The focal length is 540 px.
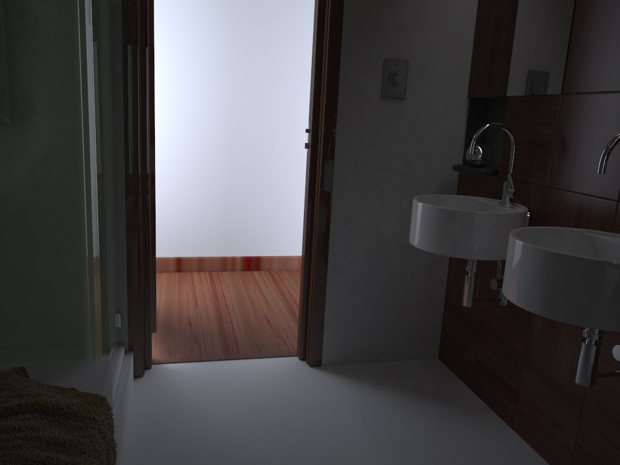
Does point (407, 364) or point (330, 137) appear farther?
point (407, 364)

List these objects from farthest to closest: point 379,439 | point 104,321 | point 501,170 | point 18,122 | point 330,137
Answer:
1. point 330,137
2. point 501,170
3. point 379,439
4. point 104,321
5. point 18,122

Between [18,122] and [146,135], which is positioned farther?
[146,135]

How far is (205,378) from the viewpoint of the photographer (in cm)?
237

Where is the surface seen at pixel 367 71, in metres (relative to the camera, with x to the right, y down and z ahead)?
(0.24, -0.69, 2.29)

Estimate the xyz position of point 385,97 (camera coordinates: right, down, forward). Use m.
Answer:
(0.33, -0.58, 2.33)

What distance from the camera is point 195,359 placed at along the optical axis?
8.29 feet

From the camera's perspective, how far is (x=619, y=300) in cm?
123

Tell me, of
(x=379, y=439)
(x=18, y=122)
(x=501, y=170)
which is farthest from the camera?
(x=501, y=170)

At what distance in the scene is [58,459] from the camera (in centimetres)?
101

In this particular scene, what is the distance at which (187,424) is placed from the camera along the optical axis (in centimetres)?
202

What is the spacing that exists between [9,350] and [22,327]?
75mm

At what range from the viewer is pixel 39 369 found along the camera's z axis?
1.44 m

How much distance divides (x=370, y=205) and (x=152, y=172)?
972 millimetres

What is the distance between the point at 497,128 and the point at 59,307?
1.90 metres

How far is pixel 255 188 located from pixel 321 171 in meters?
1.62

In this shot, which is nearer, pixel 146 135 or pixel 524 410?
pixel 524 410

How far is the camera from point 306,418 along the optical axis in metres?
2.10

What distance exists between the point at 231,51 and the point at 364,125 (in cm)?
170

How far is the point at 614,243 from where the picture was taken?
4.94 ft

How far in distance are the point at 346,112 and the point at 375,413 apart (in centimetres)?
125

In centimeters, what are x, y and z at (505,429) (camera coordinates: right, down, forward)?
(76, 77, 210)

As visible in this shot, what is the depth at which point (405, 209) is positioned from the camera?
2.47 metres
